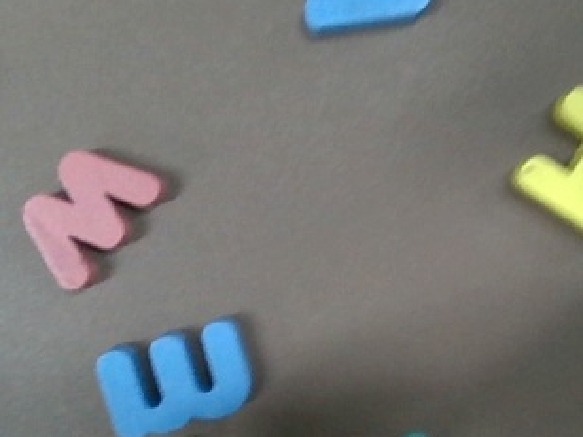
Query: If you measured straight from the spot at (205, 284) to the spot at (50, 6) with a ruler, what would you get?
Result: approximately 3.2 inches
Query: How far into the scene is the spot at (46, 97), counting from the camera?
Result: approximately 7.6 inches
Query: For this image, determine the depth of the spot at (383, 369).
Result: approximately 7.5 inches
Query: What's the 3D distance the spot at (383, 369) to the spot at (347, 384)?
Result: approximately 0.4 inches
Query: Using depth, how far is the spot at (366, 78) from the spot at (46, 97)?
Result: approximately 3.2 inches
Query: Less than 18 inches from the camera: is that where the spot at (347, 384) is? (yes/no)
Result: yes
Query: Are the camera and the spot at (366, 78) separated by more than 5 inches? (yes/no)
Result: yes
